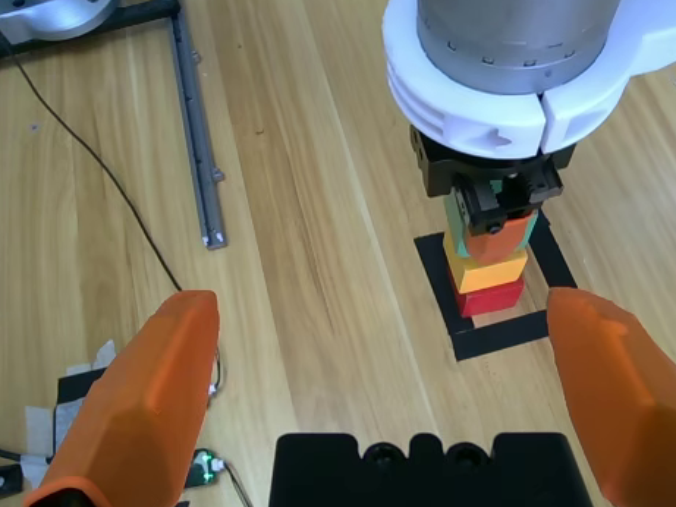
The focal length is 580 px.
Operator: I want to know how far the surface at (579, 333) is from the surface at (239, 268).
A. 0.553 m
B. 0.350 m
Robot: B
Operator: Guess how far the surface at (596, 60) is from the lens.
A. 0.195 m
B. 0.421 m
Robot: A
Operator: Estimate the camera's range to the surface at (173, 104).
A. 0.527 m
B. 0.957 m
C. 0.290 m
D. 0.160 m
Robot: A
Operator: Which one is more in the foreground, the surface at (228, 333) or the surface at (131, 498)?
A. the surface at (131, 498)
B. the surface at (228, 333)
Robot: A
Operator: Does the camera see the surface at (650, 30) from a shorter distance than the surface at (239, 268)?
A. Yes
B. No
Robot: A
Operator: Where along the depth axis is the surface at (579, 333), counting from the camera?
A. 0.124 m
B. 0.239 m
C. 0.463 m
Robot: A
Operator: dist the surface at (650, 30) to the surface at (596, 60)?
A. 0.025 m
B. 0.012 m
Robot: A
